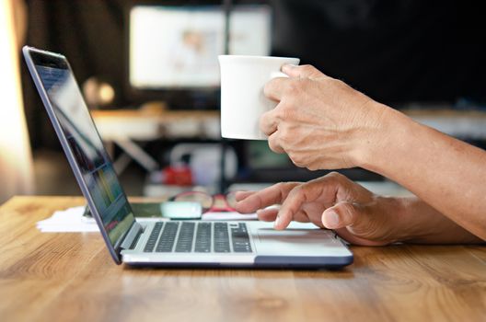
From the computer monitor at (190, 47) to the laptop keyboard at (198, 237) it is 274 centimetres.
The distance from the camera to the laptop comes out to 105 centimetres.
The distance from the laptop at (164, 234) to the eyeglasses at (209, 201) is 34 centimetres.
Measured in 3D, the distance from the white coffee mug at (247, 93) to pixel (245, 43) is 270 centimetres.
The camera depth at the computer monitor is 371 centimetres.
